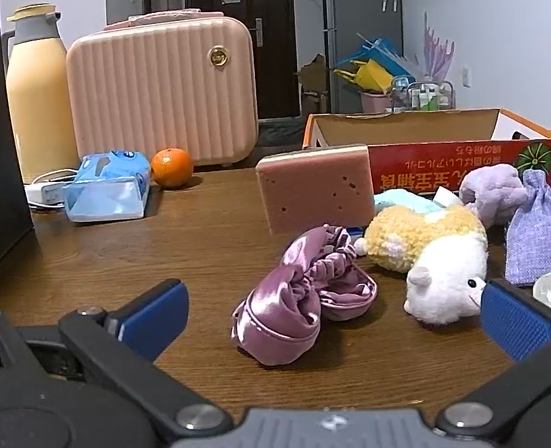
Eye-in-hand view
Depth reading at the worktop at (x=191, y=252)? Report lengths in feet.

1.5 feet.

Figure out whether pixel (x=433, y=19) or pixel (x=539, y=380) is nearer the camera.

It's pixel (x=539, y=380).

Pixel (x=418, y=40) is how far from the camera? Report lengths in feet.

Around 8.7 feet.

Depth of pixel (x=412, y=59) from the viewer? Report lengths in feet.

Looks like 9.3 feet.

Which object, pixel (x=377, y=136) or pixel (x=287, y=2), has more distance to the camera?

Pixel (x=287, y=2) sits farther back.

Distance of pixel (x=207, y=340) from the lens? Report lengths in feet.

It's roughly 1.1 feet from the lens.

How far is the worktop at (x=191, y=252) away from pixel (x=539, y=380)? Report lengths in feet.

About 1.4 feet, straight-line.

